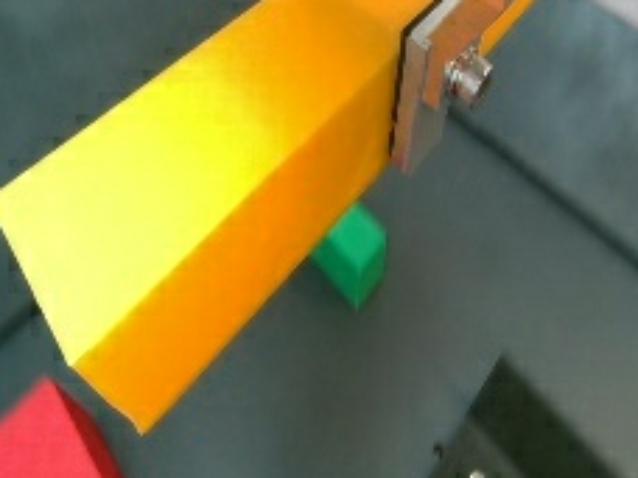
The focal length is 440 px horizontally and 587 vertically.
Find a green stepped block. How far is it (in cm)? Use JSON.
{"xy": [353, 255], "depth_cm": 30.7}
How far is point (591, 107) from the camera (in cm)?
36.1
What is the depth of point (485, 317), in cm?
33.5
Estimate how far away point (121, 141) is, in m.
0.107
